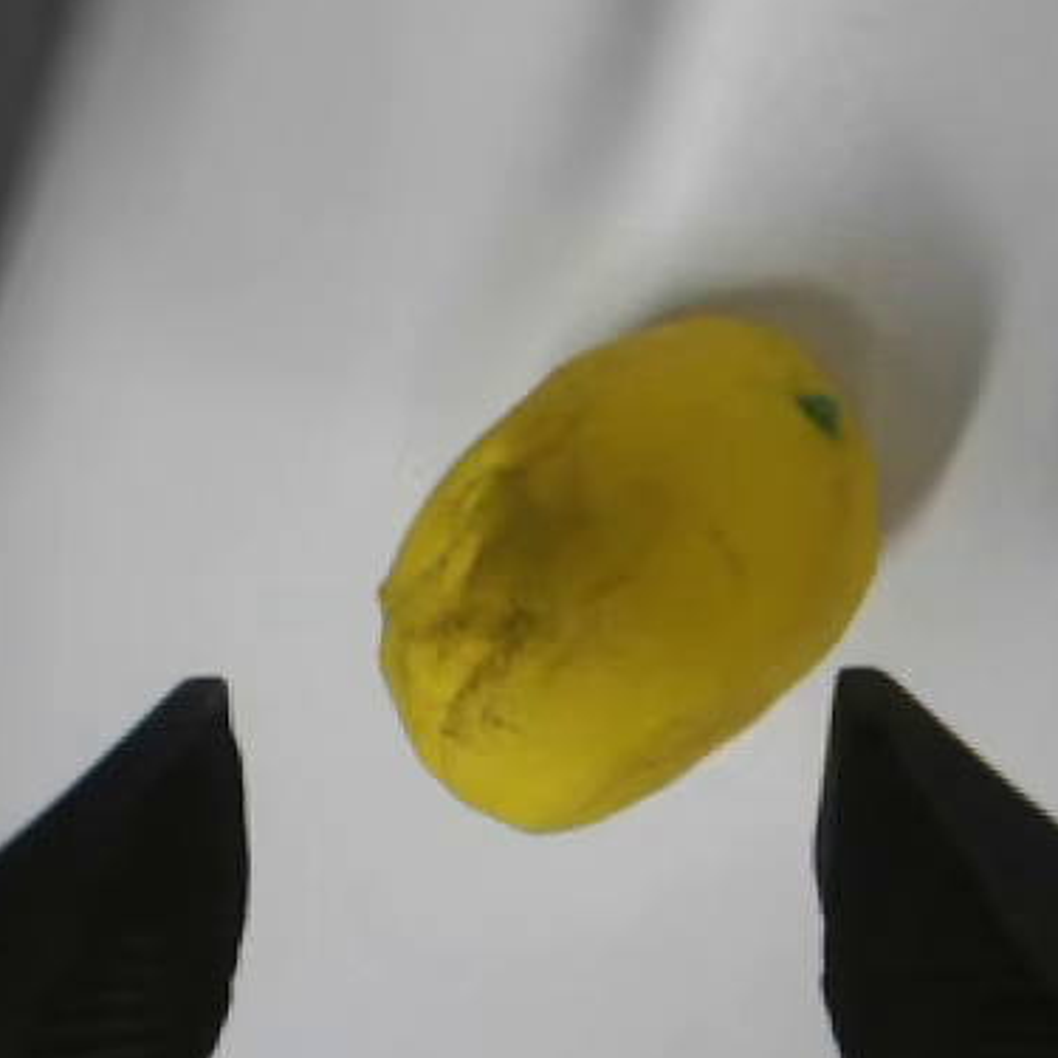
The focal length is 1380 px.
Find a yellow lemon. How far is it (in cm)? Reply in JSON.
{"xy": [650, 545], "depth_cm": 13.8}
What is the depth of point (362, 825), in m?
0.225
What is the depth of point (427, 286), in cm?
18.5
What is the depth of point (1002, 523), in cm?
16.2
